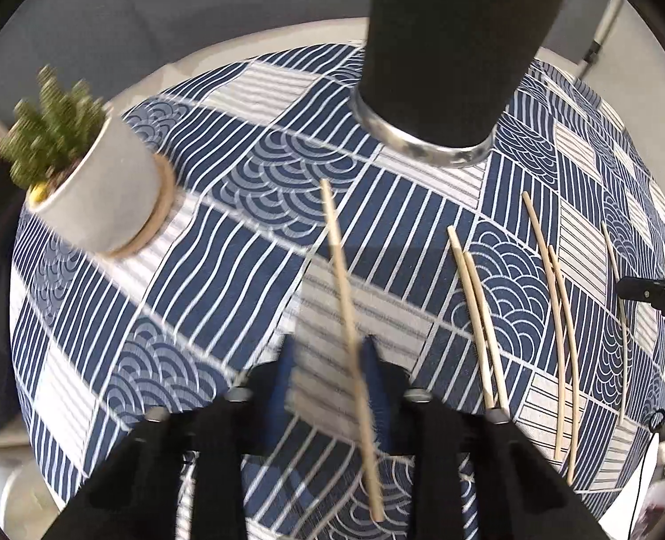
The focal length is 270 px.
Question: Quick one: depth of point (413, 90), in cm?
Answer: 12.6 centimetres

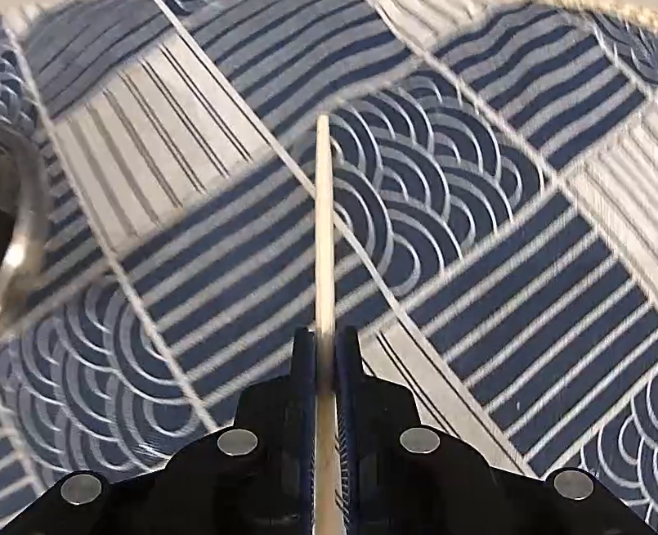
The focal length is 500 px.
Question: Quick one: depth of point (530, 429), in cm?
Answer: 14.8 centimetres

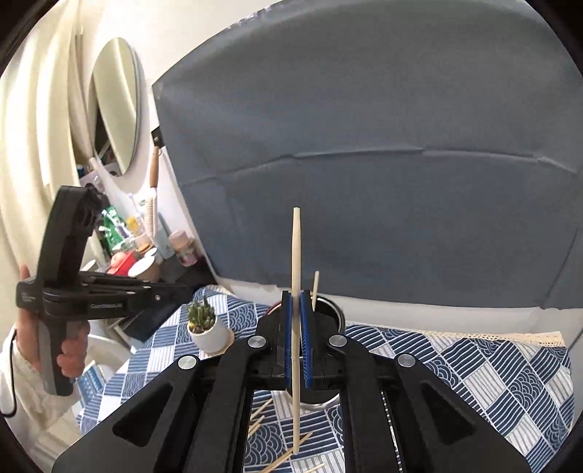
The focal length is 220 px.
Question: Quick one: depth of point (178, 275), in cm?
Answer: 59.5 centimetres

